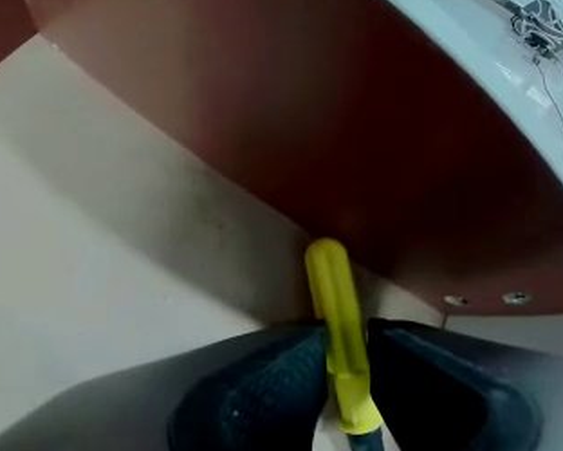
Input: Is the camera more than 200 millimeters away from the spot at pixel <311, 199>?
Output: nope
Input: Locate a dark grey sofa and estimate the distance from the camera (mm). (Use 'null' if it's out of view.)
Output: null
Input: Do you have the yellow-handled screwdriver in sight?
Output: yep
